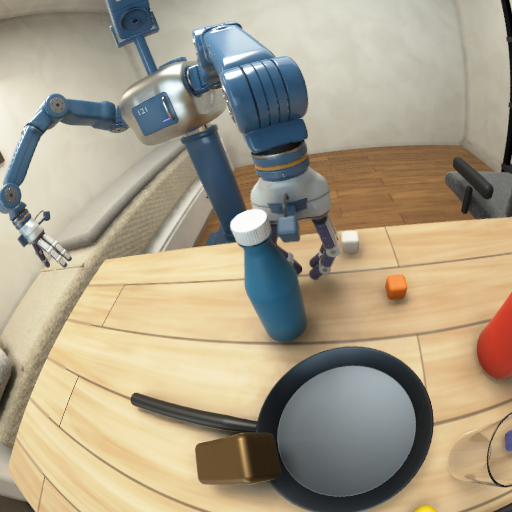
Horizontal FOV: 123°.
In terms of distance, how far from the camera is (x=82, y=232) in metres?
1.110

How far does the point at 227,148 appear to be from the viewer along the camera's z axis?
2.771 metres

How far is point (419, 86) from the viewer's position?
1738 mm

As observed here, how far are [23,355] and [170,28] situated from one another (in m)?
3.178

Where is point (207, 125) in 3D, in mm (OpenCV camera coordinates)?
(-208, -559, 906)

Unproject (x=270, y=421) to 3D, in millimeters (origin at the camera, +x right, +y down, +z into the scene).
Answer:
(16, 181, 219)

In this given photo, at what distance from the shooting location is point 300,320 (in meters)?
0.283

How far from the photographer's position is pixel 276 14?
5.034 ft

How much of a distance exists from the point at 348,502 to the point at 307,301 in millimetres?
271

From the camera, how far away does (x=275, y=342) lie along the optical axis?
0.309 m

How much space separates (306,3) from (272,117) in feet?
8.960

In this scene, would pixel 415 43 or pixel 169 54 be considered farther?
pixel 169 54

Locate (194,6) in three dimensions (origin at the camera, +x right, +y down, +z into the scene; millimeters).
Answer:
(-662, -2686, 1498)

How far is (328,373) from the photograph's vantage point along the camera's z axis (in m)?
0.240

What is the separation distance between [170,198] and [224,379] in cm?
167.4

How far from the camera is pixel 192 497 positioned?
170mm

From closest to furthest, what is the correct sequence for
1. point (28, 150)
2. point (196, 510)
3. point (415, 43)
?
point (196, 510) → point (28, 150) → point (415, 43)

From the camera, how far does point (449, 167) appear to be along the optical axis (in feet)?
5.709

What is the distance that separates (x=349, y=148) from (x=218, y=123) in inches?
62.76

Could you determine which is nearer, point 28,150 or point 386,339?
point 386,339

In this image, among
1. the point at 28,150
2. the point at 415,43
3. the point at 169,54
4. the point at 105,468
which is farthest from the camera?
the point at 169,54

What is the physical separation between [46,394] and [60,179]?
1781 mm

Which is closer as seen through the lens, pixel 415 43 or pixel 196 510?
pixel 196 510
